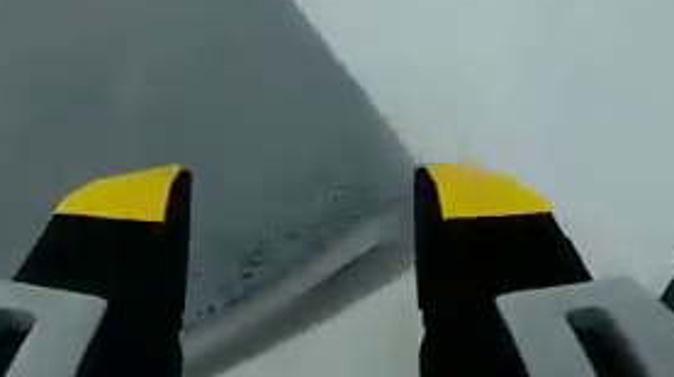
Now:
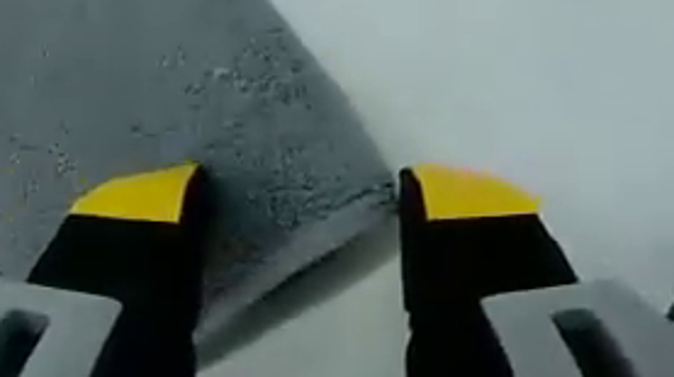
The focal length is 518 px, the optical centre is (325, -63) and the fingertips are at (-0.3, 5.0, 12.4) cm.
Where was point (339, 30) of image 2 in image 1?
[377, 61]
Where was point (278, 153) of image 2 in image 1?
[313, 166]
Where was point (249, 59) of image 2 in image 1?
[293, 82]
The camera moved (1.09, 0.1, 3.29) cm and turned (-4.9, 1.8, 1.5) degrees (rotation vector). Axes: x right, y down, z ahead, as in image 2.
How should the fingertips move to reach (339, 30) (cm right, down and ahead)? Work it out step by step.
In image 1: (377, 61)
Lens distortion: too large to triangulate
Estimated depth ≈ 15.4 cm
Right of the camera = (x − centre x) × depth / focal length = (339 − 325) × 15.4 / 518 = 0.4 cm
Down from the camera = (y − centre y) × depth / focal length = (30 − (-63)) × 15.4 / 518 = 2.8 cm
From the fingertips = (right, down, depth) − fingertips = (0.4, 2.8, 15.4) − (-0.3, 5.0, 12.4) = (0.7, -2.2, 3.0) cm
Between the fingers? no
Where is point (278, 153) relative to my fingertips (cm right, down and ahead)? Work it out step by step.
In image 1: (313, 166)
Lens distortion: too large to triangulate
Estimated depth ≈ 12.5 cm
Right of the camera ≈ -1.2 cm
Down from the camera ≈ 5.5 cm
From the fingertips = (right, down, depth) − fingertips = (-1.2, 5.5, 12.5) − (-0.3, 5.0, 12.4) = (-0.9, 0.5, 0.1) cm
Between the fingers? yes
